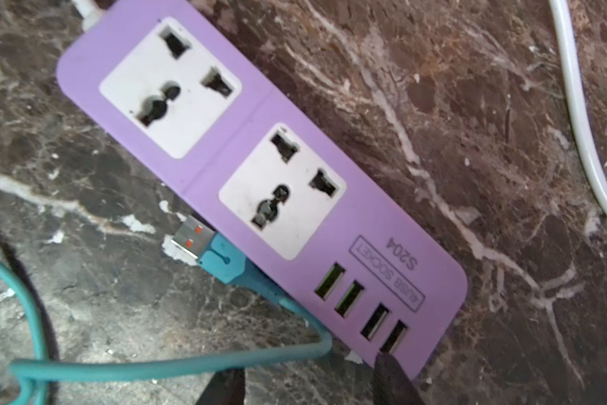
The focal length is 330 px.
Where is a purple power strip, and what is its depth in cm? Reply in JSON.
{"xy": [256, 113], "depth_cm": 11.6}
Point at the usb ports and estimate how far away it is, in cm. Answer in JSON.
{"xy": [350, 299], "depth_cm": 12.0}
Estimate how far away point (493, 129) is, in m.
0.170
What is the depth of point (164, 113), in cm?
11.2
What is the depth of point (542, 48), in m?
0.179
